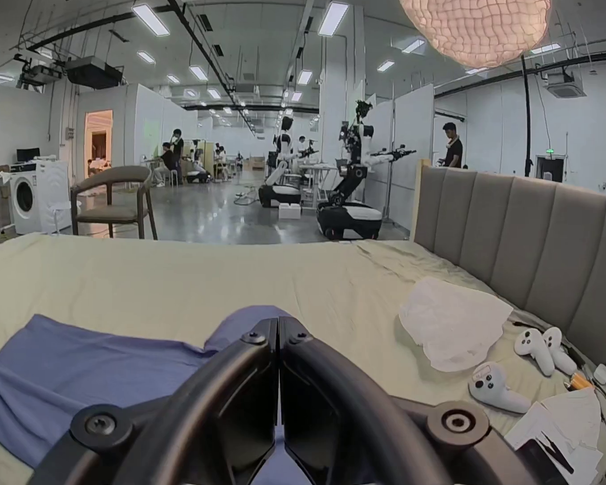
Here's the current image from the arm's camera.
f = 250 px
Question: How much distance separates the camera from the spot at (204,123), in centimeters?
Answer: That's 670.7 centimeters.

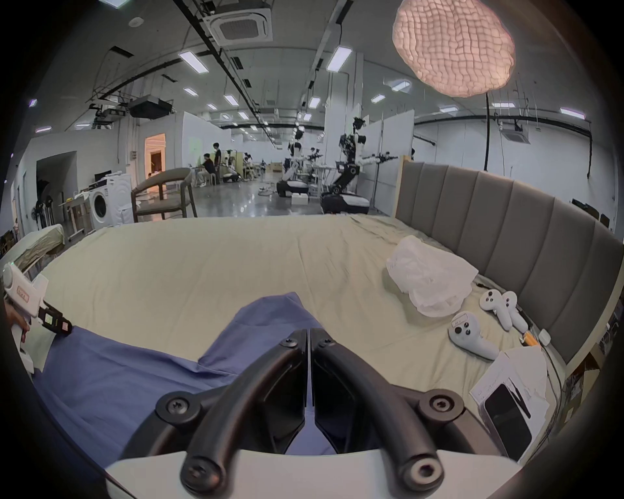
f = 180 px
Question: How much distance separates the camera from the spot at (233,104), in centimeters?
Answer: That's 535.2 centimeters.

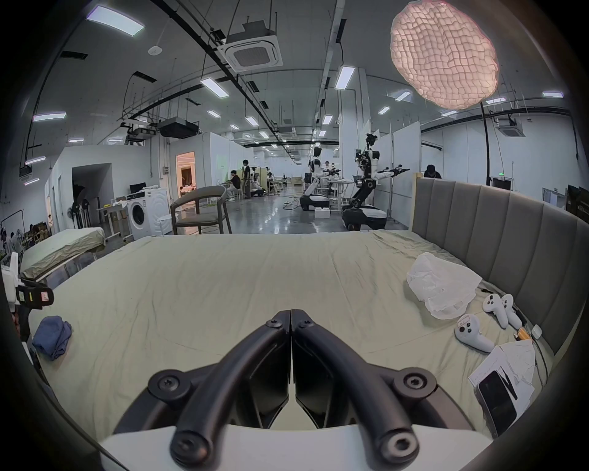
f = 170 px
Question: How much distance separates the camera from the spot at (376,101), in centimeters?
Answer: That's 533.3 centimeters.

